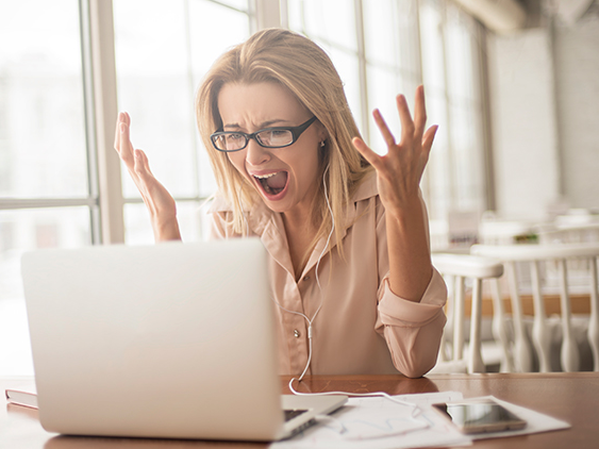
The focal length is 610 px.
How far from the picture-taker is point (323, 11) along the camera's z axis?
3.92m

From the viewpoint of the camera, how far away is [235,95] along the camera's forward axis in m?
1.26

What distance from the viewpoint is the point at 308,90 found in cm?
123

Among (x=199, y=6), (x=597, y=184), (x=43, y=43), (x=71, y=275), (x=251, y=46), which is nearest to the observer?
(x=71, y=275)

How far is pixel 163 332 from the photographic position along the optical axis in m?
0.69

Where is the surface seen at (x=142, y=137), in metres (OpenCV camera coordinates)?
(-0.62, -0.34, 2.41)

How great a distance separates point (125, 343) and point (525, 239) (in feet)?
7.89

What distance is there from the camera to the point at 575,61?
24.0 ft

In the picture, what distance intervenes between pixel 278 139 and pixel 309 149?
8 centimetres

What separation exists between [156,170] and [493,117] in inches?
239

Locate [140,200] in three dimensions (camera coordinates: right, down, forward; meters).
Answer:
(-0.60, -0.09, 2.31)

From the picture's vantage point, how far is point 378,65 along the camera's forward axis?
470 cm

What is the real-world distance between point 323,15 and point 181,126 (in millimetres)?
1725

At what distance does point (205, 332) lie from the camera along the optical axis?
2.19 feet

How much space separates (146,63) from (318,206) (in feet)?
4.36

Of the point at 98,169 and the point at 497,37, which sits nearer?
the point at 98,169

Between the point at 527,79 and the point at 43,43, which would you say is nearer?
the point at 43,43

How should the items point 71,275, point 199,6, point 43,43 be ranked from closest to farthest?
point 71,275
point 43,43
point 199,6

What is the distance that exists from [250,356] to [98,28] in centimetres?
181

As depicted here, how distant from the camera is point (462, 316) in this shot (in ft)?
5.12

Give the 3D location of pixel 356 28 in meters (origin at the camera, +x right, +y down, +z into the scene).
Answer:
(0.41, -1.39, 4.35)

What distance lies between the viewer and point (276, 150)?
4.12 ft

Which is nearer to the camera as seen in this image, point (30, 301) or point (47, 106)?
point (30, 301)
